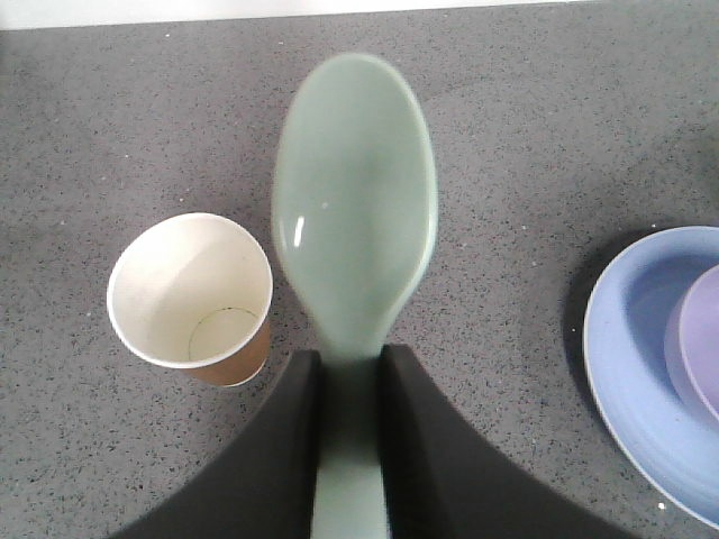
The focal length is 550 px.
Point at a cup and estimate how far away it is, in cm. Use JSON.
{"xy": [192, 294], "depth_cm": 38.9}
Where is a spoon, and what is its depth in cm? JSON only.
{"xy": [354, 236], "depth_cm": 12.1}
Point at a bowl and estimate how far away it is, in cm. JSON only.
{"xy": [702, 349], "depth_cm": 41.4}
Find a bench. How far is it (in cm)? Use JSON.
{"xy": [102, 135], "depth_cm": 50.0}
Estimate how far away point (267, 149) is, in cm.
49.6
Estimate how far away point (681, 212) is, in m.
0.478
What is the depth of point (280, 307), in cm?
43.4
